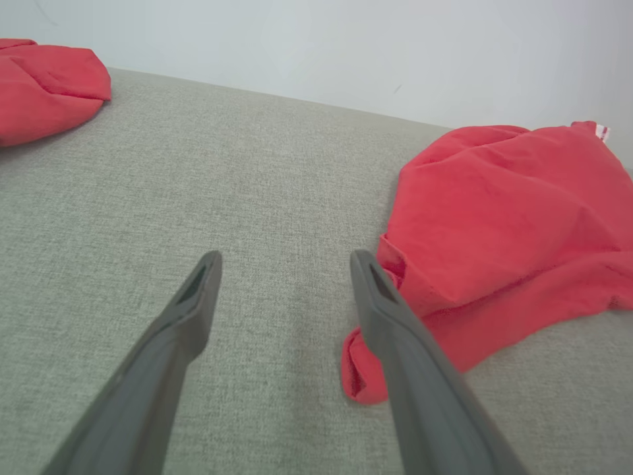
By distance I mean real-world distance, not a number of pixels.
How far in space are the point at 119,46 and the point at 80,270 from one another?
527 mm

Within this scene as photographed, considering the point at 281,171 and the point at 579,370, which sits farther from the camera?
the point at 281,171

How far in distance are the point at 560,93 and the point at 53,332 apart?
82.7 cm

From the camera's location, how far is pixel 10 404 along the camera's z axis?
0.108 m

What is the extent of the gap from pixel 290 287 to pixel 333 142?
179 mm

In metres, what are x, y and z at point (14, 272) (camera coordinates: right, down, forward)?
(-0.152, 0.017, 0.141)

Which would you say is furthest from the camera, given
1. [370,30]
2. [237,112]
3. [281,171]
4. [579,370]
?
[370,30]

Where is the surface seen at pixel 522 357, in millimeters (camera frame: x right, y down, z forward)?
(115, 67, 185)

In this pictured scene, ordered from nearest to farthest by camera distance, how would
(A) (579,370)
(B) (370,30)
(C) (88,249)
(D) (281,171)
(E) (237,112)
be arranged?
(C) (88,249) < (A) (579,370) < (D) (281,171) < (E) (237,112) < (B) (370,30)

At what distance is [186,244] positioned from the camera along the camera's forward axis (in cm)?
17.7

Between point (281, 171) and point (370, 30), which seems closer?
point (281, 171)

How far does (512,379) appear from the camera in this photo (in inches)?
6.87

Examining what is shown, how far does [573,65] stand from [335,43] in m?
0.431

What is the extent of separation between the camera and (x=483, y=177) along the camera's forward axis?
24.4 centimetres

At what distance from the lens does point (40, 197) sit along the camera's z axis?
0.175 m

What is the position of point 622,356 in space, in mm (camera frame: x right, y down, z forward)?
(189, 73, 204)

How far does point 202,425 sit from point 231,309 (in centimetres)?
5.4

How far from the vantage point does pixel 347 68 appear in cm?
57.0

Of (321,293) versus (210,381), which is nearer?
(210,381)

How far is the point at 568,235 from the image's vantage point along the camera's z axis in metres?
0.237

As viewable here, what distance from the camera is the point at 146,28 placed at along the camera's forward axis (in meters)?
0.492

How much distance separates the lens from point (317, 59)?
1.822 feet

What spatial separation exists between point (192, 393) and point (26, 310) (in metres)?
0.089
